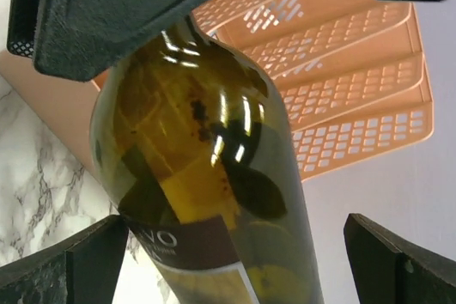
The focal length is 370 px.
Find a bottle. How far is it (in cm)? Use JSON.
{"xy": [192, 141], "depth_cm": 10.9}
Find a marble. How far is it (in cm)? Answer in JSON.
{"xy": [0, 194], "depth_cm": 29.3}
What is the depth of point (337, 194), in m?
0.645
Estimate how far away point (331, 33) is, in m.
0.459
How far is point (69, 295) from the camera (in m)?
0.099
